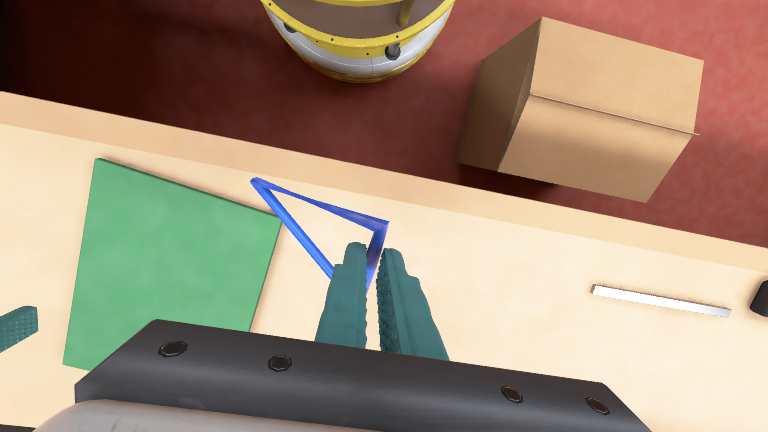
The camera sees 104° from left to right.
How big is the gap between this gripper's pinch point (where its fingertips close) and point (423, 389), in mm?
122

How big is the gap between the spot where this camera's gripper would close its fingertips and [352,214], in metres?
0.034

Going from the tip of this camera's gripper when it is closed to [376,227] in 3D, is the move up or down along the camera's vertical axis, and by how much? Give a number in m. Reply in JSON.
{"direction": "up", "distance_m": 0.023}

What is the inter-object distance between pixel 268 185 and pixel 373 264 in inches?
5.06

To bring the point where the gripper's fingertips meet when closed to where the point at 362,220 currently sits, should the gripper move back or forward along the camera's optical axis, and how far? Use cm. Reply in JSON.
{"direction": "back", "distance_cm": 2.0}

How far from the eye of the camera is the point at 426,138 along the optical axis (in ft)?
3.835

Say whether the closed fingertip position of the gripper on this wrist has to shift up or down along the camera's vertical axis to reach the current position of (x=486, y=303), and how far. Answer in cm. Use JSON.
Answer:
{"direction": "down", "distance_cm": 11.3}

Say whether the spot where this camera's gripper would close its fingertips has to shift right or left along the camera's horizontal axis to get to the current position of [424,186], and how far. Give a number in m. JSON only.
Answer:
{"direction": "right", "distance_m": 0.067}

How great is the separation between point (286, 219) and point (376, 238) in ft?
0.486

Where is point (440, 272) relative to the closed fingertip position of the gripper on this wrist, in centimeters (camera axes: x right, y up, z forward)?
(9.6, -5.9, 29.1)

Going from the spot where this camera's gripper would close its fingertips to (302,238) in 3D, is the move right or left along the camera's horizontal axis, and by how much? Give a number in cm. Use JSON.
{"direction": "left", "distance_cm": 6.7}

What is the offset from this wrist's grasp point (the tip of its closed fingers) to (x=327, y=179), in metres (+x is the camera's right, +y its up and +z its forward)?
(-0.073, 0.081, 0.247)

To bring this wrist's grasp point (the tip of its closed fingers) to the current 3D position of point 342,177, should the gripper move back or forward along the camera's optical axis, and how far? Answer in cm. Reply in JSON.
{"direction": "forward", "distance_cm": 24.8}

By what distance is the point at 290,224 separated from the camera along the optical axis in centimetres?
27.9

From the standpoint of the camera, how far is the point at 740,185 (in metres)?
1.291

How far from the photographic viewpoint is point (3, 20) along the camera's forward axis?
3.123ft

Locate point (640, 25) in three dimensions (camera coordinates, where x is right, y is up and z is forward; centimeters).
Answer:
(94.7, 70.3, 111.9)

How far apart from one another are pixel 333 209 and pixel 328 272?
0.110 m

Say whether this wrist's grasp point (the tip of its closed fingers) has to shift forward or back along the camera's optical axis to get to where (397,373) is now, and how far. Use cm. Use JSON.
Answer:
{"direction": "back", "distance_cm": 11.8}

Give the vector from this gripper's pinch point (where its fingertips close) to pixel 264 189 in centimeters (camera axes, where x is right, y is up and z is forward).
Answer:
(-10.3, 5.4, 9.9)
